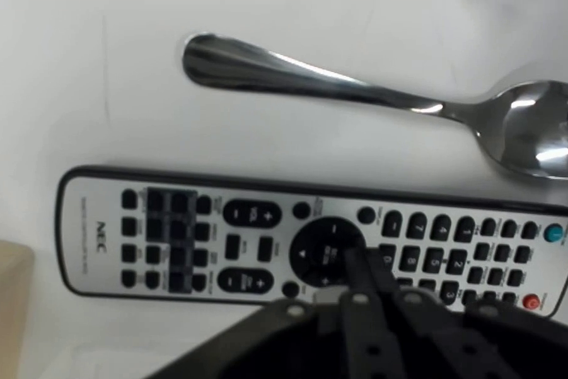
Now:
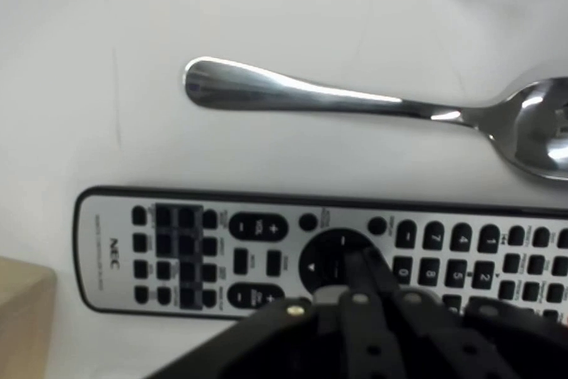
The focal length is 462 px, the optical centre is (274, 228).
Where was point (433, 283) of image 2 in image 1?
[412, 269]
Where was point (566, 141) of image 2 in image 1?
[551, 145]
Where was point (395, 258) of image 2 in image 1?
[380, 245]
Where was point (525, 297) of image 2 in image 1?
[490, 281]
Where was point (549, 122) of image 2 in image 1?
[532, 124]
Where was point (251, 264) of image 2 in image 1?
[243, 250]
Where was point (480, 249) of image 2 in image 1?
[456, 238]
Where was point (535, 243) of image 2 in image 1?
[503, 233]
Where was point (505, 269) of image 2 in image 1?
[475, 257]
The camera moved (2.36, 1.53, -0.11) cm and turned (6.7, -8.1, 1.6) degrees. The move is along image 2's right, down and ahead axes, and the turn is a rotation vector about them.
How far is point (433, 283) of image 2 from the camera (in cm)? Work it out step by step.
Same point in image 1: (412, 269)
Lens distortion: small
Corrected for the turn = (412, 269) rotated by (-6.7, 8.1, -1.6) degrees = (492, 323)
Parallax in x = 492 − 433 = 59 px
Pixels from centre = 492 − 274 = 218 px
Depth = (focal length × move right − pixels from centre × move ahead) ÷ parallax = (462 × 2.36 − 218 × (-0.11)) ÷ 59 = (1090.32 − (-23.98)) ÷ 59 = 1114.3 ÷ 59 = 18.9 cm
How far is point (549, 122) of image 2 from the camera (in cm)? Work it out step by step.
Same point in image 1: (532, 124)
Lens distortion: small
Corrected for the turn = (532, 124) rotated by (-6.7, 8.1, -1.6) degrees = (616, 164)
Parallax in x = 616 − 549 = 67 px
Pixels from centre = 616 − 274 = 342 px
Depth = (focal length × move right − pixels from centre × move ahead) ÷ parallax = (462 × 2.36 − 342 × (-0.11)) ÷ 67 = (1090.32 − (-37.62)) ÷ 67 = 1127.94 ÷ 67 = 16.8 cm
